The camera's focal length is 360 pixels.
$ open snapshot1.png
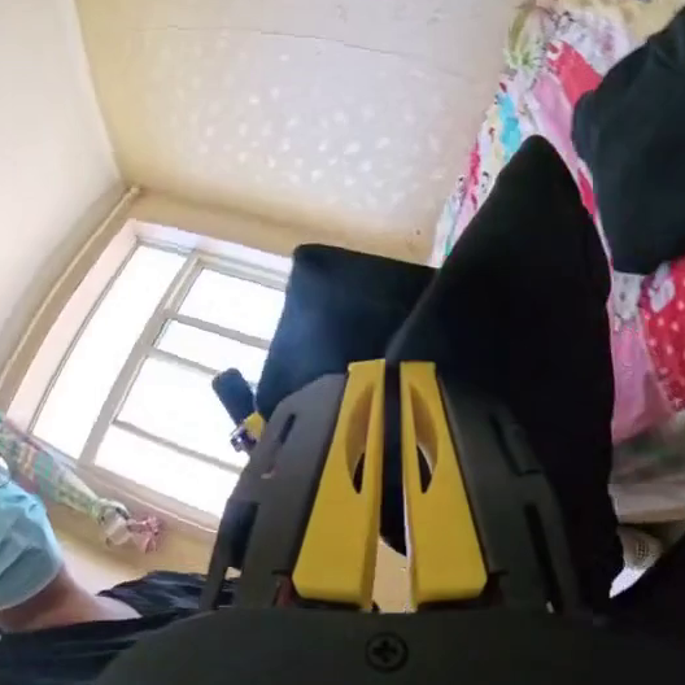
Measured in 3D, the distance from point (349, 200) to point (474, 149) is 3.6 ft.
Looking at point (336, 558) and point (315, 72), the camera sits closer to point (336, 558).
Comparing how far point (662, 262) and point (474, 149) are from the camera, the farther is point (474, 149).
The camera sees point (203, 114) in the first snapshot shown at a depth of 7.8 ft.
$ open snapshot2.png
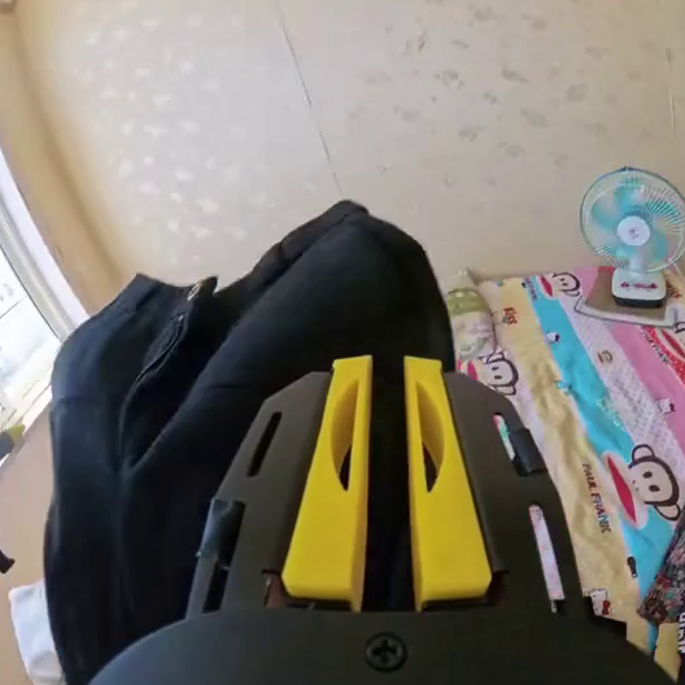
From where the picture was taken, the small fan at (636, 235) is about 3.5 ft away.
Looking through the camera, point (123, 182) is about 6.0 ft away.
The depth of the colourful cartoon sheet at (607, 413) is 3.0 ft.
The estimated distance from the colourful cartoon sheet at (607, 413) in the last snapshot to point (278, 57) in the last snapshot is 6.2 ft.
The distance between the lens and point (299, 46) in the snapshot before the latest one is 5.9 ft.
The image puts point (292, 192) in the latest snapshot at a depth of 5.6 ft.
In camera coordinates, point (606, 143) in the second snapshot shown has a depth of 3.9 ft.
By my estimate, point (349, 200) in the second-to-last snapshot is 8.9 ft from the camera.
